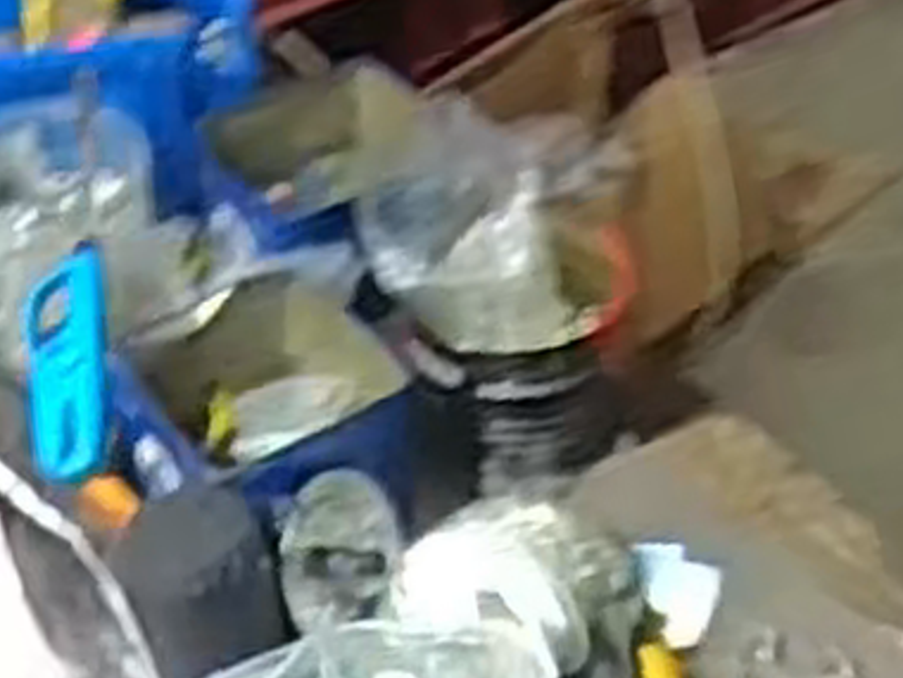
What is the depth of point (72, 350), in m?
0.927
